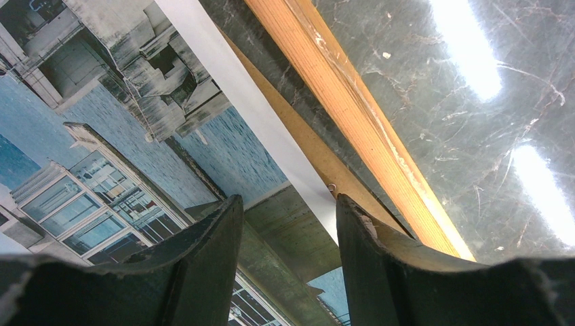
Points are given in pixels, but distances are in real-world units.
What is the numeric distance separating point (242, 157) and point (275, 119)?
0.082 ft

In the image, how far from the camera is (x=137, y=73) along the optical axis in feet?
0.400

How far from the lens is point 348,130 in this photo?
4.88 inches

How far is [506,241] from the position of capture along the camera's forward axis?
0.179 meters

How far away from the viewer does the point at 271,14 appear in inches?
4.10

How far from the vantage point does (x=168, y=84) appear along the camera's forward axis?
4.90 inches

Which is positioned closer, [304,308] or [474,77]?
[474,77]

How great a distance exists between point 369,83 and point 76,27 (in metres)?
0.122

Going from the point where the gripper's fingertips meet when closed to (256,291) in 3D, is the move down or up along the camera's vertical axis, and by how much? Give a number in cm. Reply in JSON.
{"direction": "down", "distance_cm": 6.0}

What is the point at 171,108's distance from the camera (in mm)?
129

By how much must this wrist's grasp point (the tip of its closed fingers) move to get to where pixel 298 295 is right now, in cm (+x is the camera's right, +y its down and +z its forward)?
(0.6, 6.4, 3.5)

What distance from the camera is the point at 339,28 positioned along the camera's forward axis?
0.400 ft

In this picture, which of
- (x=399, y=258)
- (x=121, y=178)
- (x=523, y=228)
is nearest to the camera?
(x=399, y=258)

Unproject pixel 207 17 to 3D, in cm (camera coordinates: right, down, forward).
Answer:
(-3.3, -5.7, 11.4)

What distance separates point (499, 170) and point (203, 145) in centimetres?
15.5

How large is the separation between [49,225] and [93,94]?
0.080 metres

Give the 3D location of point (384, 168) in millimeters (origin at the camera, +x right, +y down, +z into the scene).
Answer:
(41, 2, 132)

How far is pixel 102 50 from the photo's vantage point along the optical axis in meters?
0.117

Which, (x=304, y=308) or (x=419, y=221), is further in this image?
(x=304, y=308)

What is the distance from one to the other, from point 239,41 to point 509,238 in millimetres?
192

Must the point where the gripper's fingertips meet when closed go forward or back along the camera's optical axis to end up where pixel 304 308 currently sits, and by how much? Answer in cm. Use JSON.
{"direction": "forward", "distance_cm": 4.0}

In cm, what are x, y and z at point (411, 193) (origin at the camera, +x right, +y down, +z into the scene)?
(5.6, 1.4, 13.7)

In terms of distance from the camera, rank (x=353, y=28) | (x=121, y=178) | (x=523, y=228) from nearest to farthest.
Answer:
(x=353, y=28), (x=121, y=178), (x=523, y=228)

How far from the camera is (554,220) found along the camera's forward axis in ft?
0.571

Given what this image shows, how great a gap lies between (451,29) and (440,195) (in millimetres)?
85

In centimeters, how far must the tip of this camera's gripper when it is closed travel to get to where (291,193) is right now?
0.4

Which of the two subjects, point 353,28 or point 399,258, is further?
point 353,28
